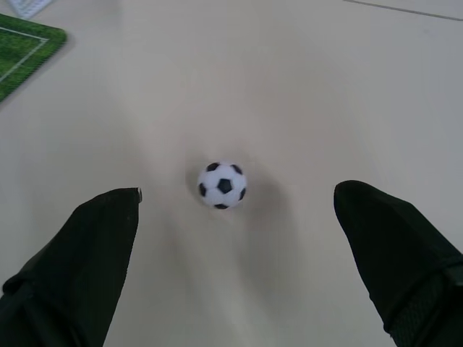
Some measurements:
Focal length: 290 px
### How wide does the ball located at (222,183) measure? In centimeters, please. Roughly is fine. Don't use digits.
Two centimetres.

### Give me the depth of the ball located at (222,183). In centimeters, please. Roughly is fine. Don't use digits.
Twelve centimetres.

